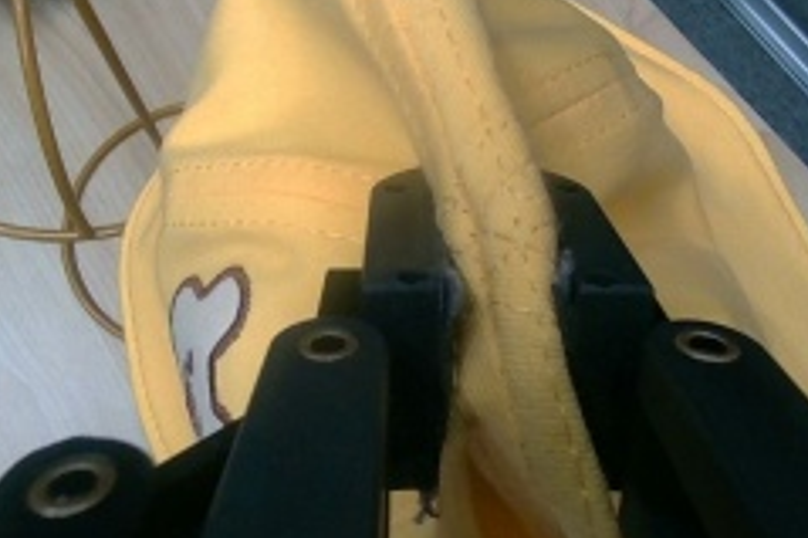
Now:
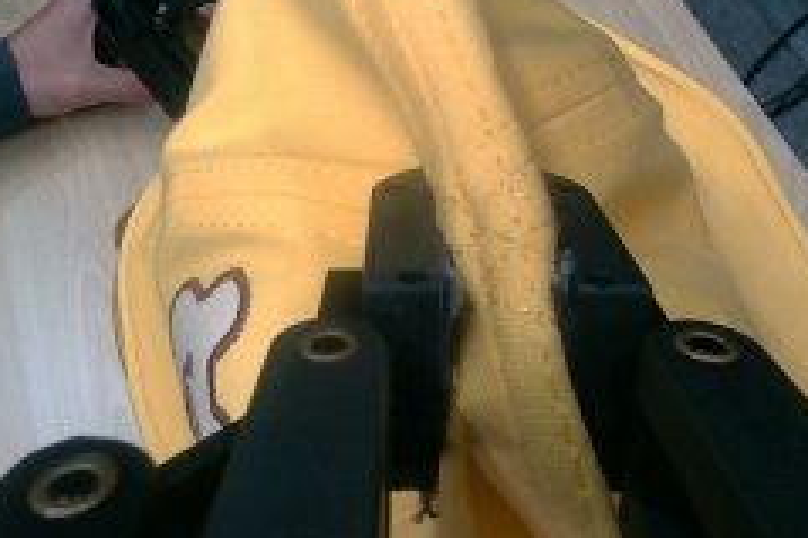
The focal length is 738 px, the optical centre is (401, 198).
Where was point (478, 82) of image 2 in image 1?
moved
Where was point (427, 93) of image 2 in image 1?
moved
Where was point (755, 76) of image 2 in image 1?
out of view
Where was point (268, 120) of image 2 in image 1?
moved
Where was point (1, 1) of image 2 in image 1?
out of view
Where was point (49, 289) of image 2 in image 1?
out of view
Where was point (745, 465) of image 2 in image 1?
on the gripper
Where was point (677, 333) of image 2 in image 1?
on the gripper
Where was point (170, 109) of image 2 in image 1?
out of view
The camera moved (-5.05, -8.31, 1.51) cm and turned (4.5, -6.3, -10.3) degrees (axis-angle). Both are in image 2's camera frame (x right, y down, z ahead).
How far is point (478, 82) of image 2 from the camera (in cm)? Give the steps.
Match in image 1: it moved, so can't triangulate
Depth by eye ≈ 9.6 cm
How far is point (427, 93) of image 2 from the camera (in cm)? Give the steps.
Match in image 1: it moved, so can't triangulate
Depth by eye ≈ 9.8 cm
